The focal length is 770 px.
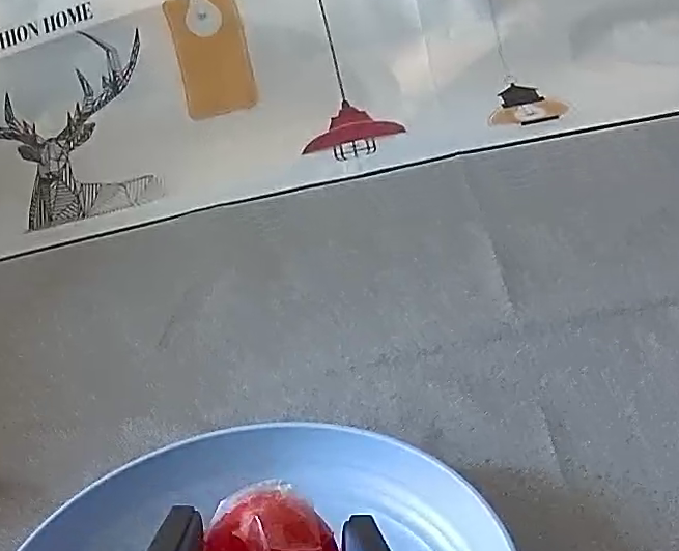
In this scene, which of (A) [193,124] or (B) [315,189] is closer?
(B) [315,189]

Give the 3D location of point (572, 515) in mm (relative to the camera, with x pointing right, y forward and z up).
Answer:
(88, 271, -87)

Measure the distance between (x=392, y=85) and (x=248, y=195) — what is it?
158mm

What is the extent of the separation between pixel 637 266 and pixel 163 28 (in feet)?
1.40

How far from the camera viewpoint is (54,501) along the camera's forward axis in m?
0.34

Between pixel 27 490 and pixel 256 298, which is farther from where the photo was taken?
pixel 256 298

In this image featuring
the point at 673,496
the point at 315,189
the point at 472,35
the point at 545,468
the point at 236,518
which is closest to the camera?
the point at 236,518

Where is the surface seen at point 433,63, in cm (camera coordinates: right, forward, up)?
(7.8, 61.3, 17.2)

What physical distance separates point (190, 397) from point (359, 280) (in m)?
0.12

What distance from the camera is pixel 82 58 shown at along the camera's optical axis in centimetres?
62.6

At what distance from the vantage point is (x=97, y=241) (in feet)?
1.81

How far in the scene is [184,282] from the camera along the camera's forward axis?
47.7cm

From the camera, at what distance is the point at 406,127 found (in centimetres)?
58.8

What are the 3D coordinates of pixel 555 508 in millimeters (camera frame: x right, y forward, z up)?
(83, 276, -86)

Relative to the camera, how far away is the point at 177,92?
0.63 meters

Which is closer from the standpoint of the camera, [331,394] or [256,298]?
[331,394]

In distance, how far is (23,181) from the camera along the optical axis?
0.63 metres

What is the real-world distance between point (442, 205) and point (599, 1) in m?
0.27

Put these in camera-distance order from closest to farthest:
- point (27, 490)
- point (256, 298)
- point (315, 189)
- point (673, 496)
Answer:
point (673, 496)
point (27, 490)
point (256, 298)
point (315, 189)

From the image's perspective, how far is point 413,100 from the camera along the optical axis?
610 millimetres

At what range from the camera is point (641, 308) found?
36.2cm

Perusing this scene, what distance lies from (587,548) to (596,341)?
0.389 ft

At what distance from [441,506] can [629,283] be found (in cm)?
17.8
